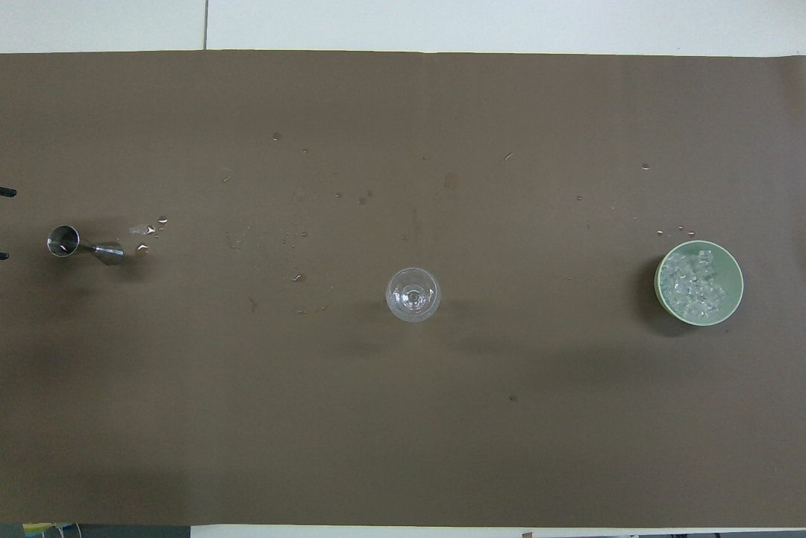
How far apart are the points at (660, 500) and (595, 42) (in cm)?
77.8
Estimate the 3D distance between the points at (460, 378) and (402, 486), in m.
0.19
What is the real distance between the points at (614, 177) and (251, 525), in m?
0.83
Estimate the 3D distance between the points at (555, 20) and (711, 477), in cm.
81.4
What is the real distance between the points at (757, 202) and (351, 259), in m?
0.70
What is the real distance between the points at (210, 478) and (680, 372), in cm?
78.1
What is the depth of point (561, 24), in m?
0.91
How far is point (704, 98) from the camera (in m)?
0.89
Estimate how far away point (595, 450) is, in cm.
82.3
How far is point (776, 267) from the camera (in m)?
0.85
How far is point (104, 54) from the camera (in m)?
0.91
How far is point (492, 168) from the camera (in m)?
0.88
